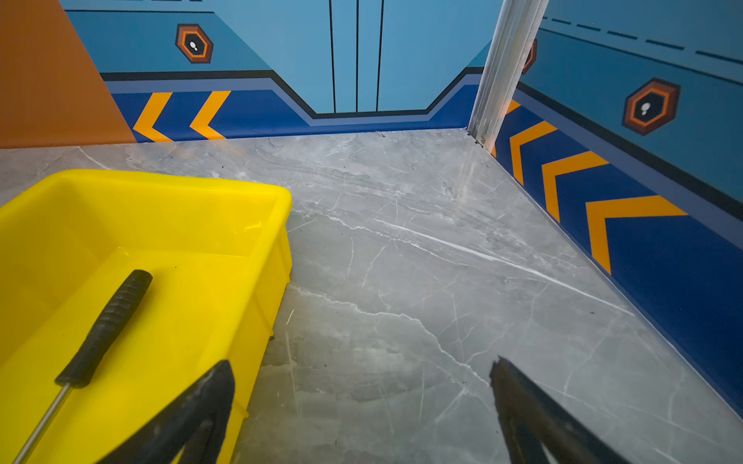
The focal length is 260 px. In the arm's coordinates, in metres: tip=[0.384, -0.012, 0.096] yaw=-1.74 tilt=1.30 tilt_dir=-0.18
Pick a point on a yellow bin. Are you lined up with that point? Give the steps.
Yellow bin: pixel (91, 226)
Where the gripper would land, going straight down: (363, 435)
Gap right in the image ≈ -0.220 m
Gap up in the image ≈ 0.118 m
Image right, in the arm's axes = (cos(yaw), sin(yaw)) = (cos(-1.74), sin(-1.74)) = (-0.168, -0.986)
Image up, in the arm's axes = (-sin(yaw), cos(yaw)) = (0.986, -0.168)
Move = gap right × image right + gap up × image up = -0.220 × (-0.168, -0.986) + 0.118 × (0.986, -0.168) = (0.153, 0.197) m
New position = tip + move = (0.384, -0.012) + (0.153, 0.197) = (0.537, 0.185) m
Length of the move = √(0.153² + 0.197²) = 0.249 m
Lined up (within 0.02 m)? 0.249 ≥ 0.02, so no
